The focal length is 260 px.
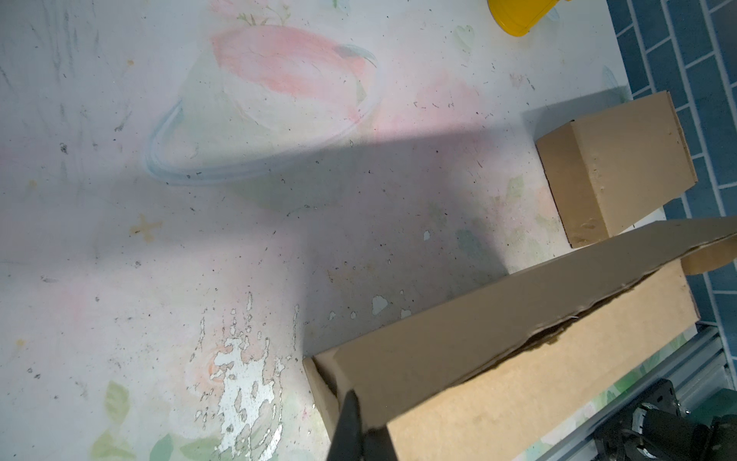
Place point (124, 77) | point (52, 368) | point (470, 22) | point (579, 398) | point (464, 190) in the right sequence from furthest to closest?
1. point (470, 22)
2. point (464, 190)
3. point (124, 77)
4. point (52, 368)
5. point (579, 398)

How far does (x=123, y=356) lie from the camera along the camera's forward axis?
21.7cm

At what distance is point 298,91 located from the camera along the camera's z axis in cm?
28.9

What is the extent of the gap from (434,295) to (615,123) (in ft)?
1.227

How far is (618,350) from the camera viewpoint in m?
0.167

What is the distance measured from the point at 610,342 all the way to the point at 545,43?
495 mm

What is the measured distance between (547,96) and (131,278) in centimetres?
60.4

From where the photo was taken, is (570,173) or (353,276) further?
(570,173)

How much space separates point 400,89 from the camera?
0.333m

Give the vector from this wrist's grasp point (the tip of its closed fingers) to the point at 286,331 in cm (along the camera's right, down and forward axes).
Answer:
(-7.1, 2.4, 16.6)

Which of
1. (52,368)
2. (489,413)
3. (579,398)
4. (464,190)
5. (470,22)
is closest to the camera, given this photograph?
(489,413)

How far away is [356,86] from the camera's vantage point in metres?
0.313

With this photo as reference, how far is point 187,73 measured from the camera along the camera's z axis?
0.835ft

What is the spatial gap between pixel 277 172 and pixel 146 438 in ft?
0.814

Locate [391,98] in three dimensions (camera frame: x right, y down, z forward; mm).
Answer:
(42, -181, 327)

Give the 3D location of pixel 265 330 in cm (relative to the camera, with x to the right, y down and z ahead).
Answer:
(-9.1, 7.2, 25.4)

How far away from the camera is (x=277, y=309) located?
0.259 metres

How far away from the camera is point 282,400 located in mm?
253

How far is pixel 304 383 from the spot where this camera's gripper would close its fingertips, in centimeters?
18.9

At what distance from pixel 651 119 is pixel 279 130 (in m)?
0.581

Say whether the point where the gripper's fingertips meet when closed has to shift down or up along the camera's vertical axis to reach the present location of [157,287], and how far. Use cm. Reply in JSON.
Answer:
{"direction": "up", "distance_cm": 2.2}

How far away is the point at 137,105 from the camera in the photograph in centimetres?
23.8

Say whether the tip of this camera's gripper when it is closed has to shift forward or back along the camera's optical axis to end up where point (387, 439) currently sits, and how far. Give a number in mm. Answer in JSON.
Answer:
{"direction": "back", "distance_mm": 24}

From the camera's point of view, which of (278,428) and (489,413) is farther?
(278,428)

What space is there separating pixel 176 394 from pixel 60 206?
17.6 cm

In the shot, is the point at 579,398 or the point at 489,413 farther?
the point at 579,398

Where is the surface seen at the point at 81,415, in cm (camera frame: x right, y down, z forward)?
(-22.1, 12.1, 20.5)
